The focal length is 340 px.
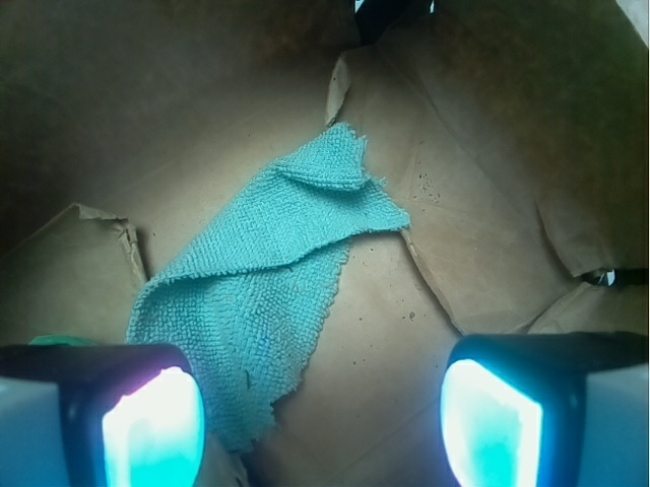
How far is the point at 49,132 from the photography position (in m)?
0.13

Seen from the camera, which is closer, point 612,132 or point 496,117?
point 612,132

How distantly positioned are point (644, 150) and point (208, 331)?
16.7 centimetres

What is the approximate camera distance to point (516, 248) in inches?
5.88

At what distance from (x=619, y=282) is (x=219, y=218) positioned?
162 mm

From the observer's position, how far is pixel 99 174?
145mm

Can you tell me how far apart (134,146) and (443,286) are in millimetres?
151

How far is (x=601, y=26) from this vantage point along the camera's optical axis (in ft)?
0.30

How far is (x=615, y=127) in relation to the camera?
10.6 cm

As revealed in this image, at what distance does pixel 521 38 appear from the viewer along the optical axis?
12.0 centimetres

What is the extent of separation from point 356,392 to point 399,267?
0.06m

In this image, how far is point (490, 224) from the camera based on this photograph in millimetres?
154

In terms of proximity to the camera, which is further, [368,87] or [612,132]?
[368,87]

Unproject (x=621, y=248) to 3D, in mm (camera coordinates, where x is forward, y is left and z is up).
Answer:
(119, -121, 0)

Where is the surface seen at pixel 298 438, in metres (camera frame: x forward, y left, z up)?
(0.133, 0.004, -0.077)

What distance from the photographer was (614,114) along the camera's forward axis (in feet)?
0.34

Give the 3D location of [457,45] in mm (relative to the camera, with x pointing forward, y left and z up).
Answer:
(146, -68, 93)

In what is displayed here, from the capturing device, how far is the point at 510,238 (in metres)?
0.15

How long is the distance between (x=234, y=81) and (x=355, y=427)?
0.16 meters

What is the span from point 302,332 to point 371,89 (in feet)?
0.40
